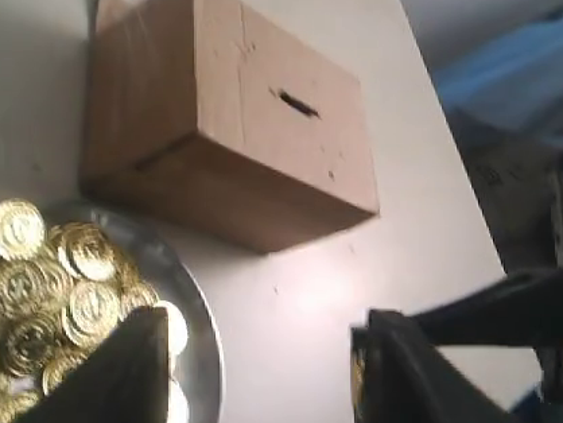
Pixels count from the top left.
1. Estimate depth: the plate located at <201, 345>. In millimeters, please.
The plate located at <201, 345> sits about 444 mm away.
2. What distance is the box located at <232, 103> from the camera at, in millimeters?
It's roughly 398 mm from the lens.
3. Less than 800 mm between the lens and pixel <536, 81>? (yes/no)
No
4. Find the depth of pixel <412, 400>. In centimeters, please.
About 9 cm from the camera.
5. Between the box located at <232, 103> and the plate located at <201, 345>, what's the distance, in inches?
I get 6 in.
